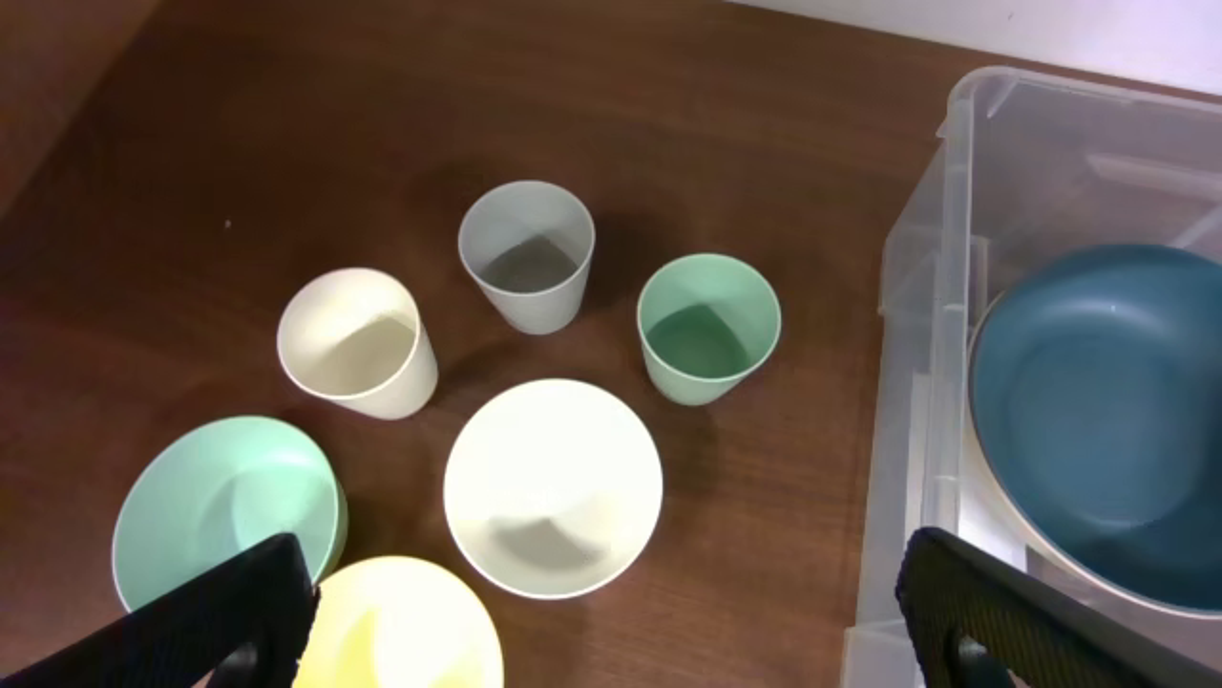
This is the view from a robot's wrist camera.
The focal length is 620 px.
Could you tell me whether the green cup near [711, 306] would fit into a gap 20cm wide?
Answer:
yes
